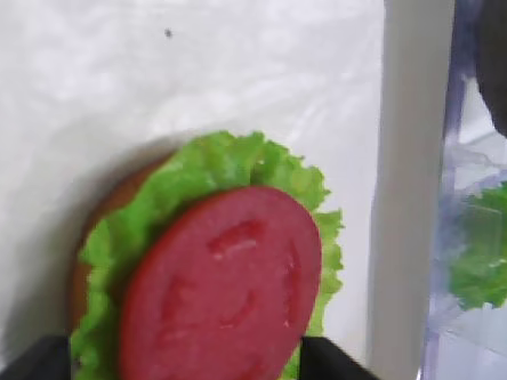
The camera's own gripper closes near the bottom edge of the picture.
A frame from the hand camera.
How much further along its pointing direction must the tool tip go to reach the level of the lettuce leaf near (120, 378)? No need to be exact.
4 centimetres or so.
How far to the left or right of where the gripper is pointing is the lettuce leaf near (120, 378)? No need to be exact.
Should be 2 centimetres left.
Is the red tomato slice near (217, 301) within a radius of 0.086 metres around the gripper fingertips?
Yes.
